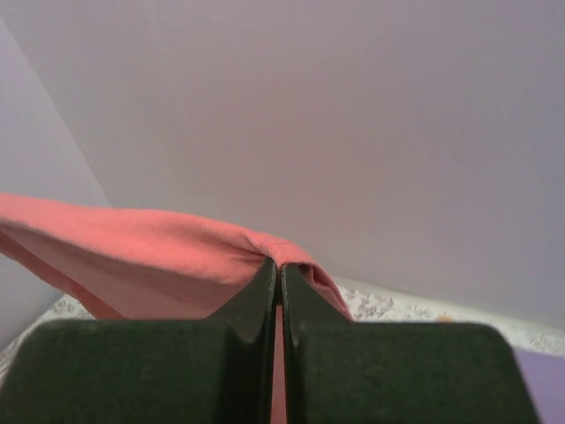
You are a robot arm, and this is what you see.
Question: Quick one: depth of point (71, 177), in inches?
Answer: About 35.0in from the camera.

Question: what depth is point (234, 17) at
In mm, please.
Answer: I'd estimate 529mm.

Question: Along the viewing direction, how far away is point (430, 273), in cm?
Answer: That's 65.4cm.

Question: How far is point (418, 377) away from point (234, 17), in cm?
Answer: Around 59.8cm.

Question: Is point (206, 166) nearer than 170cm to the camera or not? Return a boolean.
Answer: True

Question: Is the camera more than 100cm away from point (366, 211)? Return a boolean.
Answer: False

